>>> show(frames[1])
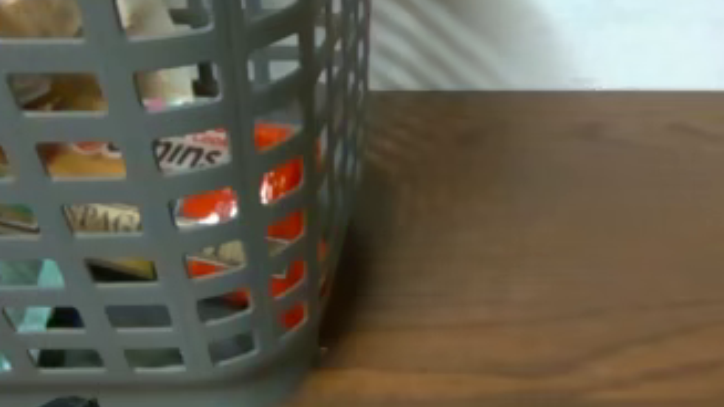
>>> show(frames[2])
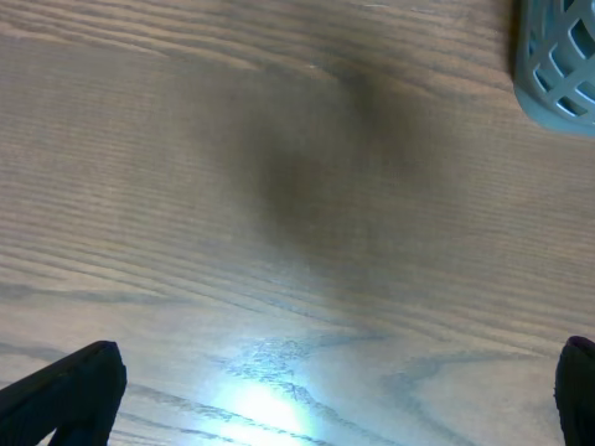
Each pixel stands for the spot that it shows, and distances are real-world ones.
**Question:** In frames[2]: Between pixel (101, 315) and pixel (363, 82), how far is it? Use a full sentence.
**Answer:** The distance from pixel (363, 82) to pixel (101, 315) is 0.261 meters.

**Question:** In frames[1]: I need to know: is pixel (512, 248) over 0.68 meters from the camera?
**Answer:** no

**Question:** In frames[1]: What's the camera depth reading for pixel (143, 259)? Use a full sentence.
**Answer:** Relative to the camera, pixel (143, 259) sits at a depth of 0.280 meters.

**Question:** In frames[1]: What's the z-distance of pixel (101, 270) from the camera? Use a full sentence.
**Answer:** In camera coordinates, pixel (101, 270) has a depth of 0.274 meters.

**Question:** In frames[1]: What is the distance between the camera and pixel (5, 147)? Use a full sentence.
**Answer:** Pixel (5, 147) appears at a camera distance of 0.232 meters.

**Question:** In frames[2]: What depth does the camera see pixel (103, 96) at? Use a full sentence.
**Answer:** The camera's distance to pixel (103, 96) comes out to 0.317 meters.

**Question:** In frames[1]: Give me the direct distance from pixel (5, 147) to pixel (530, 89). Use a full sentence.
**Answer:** The segment joining pixel (5, 147) and pixel (530, 89) has a length of 0.460 meters.

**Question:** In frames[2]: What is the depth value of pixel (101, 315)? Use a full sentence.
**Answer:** The z-distance from the camera to pixel (101, 315) is 0.292 meters.

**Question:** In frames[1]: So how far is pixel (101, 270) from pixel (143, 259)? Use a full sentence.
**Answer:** The 3D distance between pixel (101, 270) and pixel (143, 259) comes to 0.014 meters.

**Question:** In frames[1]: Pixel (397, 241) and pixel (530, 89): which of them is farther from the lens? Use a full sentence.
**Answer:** Comparing how far pixel (397, 241) and pixel (530, 89) are from the camera, the farther is pixel (530, 89).

